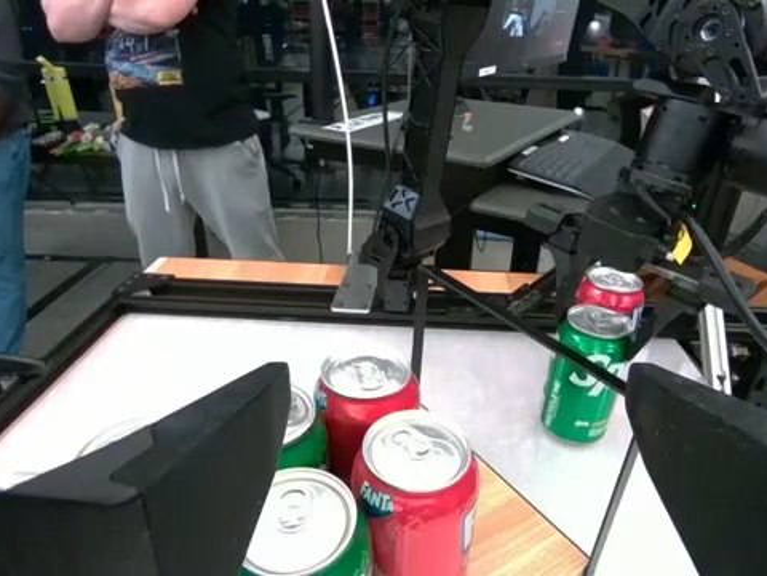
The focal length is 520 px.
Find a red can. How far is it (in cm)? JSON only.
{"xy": [612, 296], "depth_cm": 45.0}
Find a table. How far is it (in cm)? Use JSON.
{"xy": [531, 474], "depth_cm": 45.5}
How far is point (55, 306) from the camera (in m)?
2.28
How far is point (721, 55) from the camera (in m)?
0.34
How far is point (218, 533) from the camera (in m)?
0.08
